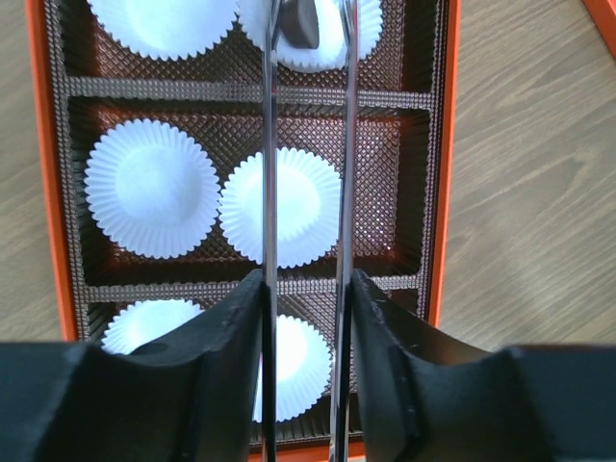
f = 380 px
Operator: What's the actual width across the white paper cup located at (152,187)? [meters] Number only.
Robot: 0.068
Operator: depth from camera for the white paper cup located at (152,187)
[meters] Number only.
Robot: 0.201
